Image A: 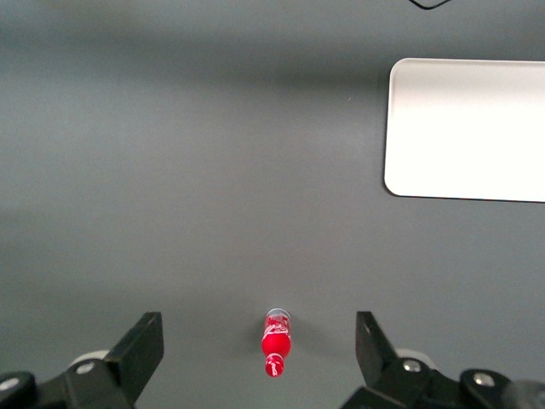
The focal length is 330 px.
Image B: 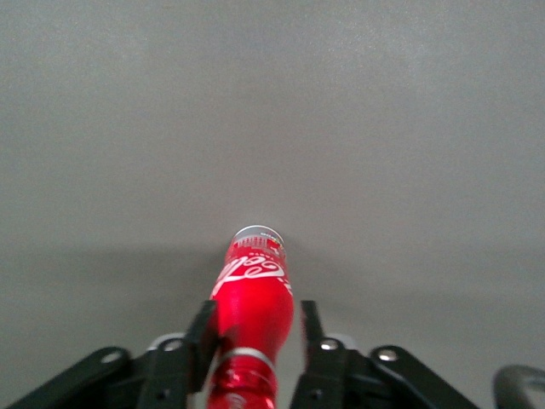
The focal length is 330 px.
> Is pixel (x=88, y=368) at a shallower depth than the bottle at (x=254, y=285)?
Yep.
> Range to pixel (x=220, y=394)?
About 11.8 cm.
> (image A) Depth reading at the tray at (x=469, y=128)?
About 63.1 cm.
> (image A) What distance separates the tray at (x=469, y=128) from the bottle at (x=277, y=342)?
About 53.9 cm.
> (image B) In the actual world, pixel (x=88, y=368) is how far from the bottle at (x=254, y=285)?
About 8.3 cm.
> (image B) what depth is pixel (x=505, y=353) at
About 32.5 cm.
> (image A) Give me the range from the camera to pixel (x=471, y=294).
About 65.6 cm.
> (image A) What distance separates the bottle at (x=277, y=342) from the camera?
About 55.9 cm.
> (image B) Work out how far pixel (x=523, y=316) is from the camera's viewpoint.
About 31.8 cm.
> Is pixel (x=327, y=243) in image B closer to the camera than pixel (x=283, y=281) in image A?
Yep.
